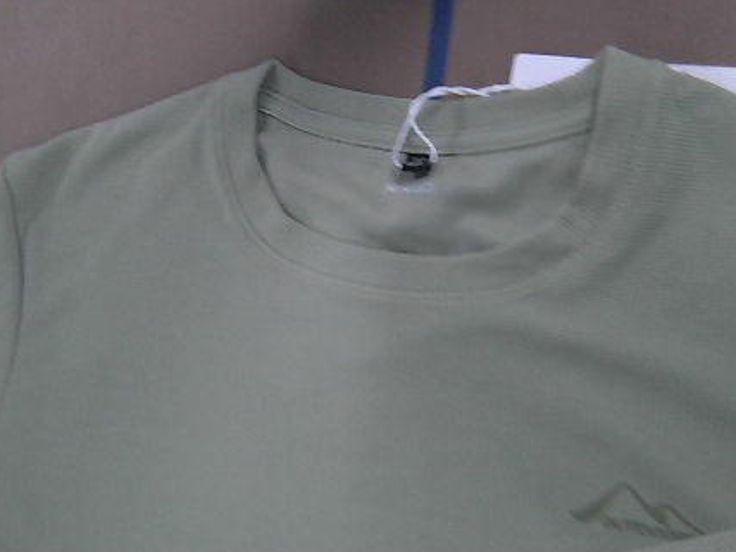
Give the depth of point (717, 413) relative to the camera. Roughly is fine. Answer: 329mm
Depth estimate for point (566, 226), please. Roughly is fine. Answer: 359mm
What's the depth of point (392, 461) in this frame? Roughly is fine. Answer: 364mm
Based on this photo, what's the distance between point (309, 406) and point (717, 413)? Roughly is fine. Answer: 175mm
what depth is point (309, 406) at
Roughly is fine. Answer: 380mm
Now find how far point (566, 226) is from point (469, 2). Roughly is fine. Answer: 117mm
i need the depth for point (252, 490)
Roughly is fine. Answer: 383mm
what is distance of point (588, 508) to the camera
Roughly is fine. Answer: 338mm
